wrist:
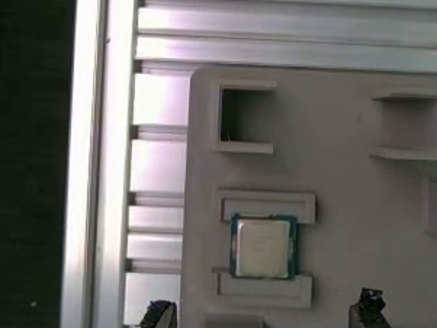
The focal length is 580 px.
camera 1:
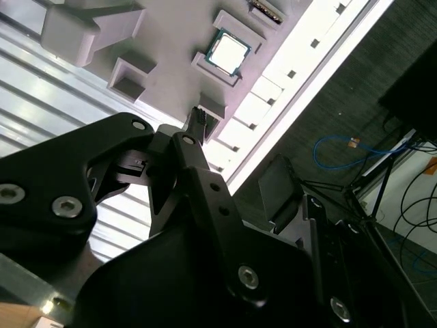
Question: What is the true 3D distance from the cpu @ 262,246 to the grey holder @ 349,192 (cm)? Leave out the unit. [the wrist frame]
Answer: 6.2

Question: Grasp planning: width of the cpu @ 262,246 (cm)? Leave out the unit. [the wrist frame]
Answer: 3.7

